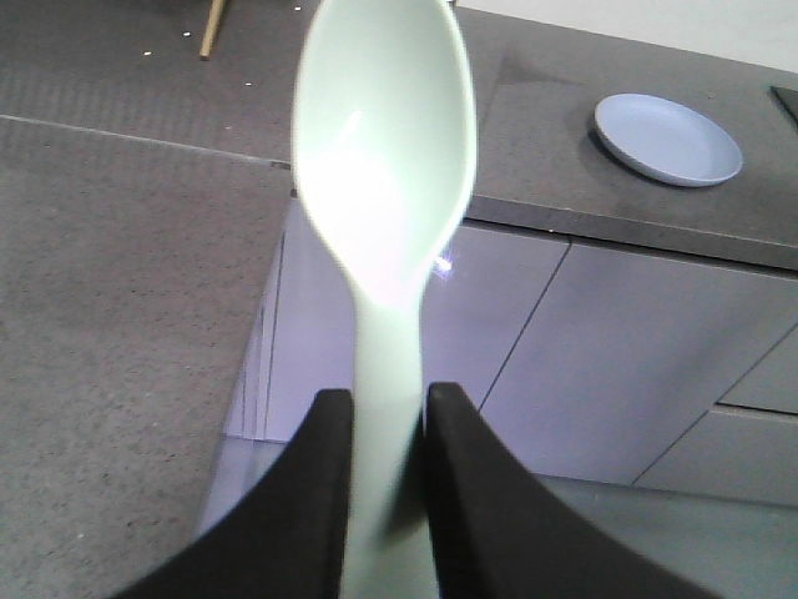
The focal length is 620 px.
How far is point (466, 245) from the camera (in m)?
0.868
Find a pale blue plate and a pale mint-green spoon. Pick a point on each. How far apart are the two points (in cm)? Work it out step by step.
Pale blue plate: at (668, 136), depth ≈ 98.3 cm
Pale mint-green spoon: at (387, 164), depth ≈ 15.3 cm
Offset across the image ≈ 48.8 cm
Depth offset = 98.3 − 15.3 = 83.0 cm
Total distance = √(offset across the image² + depth offset²) = √(48.8² + 83.0²) = 96.3 cm
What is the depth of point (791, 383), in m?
1.068
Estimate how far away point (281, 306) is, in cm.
98.5
